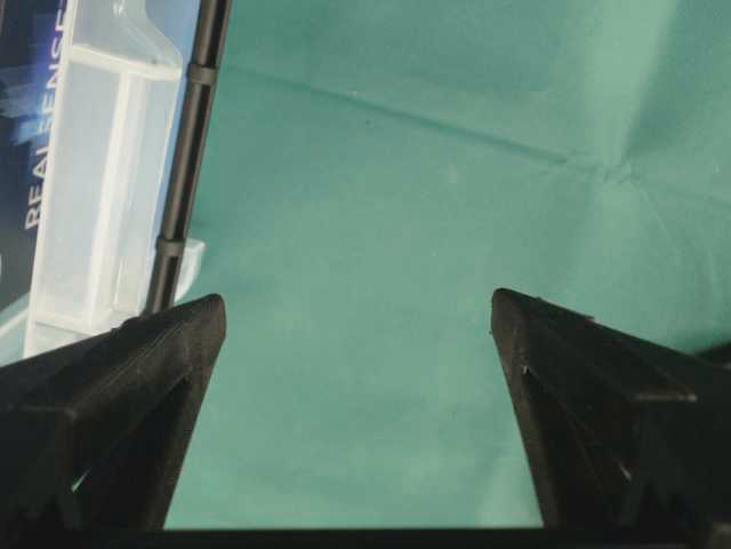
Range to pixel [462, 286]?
Close to 0.349 metres.
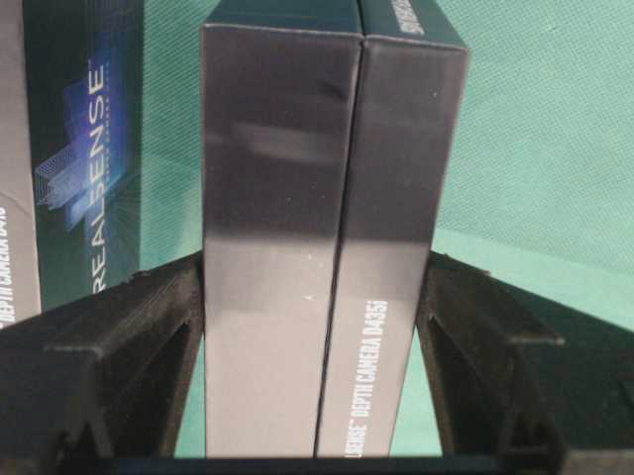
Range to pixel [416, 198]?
Close to 0.129 metres.
